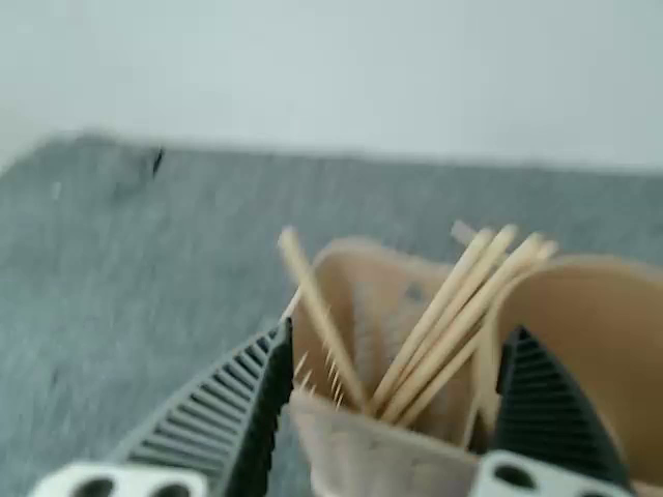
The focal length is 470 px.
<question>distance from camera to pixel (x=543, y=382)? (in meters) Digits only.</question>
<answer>0.092</answer>
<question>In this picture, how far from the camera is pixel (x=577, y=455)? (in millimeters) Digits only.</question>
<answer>75</answer>
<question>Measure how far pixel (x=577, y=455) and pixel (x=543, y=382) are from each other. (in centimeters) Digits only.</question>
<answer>1.8</answer>
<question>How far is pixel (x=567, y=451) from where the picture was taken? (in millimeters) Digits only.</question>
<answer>76</answer>
